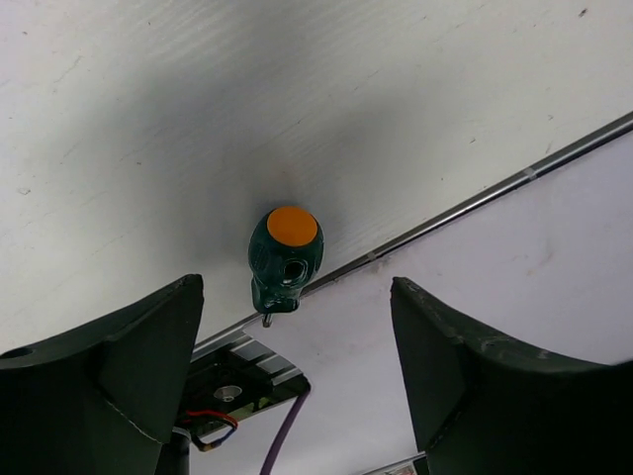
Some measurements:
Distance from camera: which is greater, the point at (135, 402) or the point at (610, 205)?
The point at (610, 205)
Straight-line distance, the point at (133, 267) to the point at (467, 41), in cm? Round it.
18 cm
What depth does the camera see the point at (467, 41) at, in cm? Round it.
15 cm
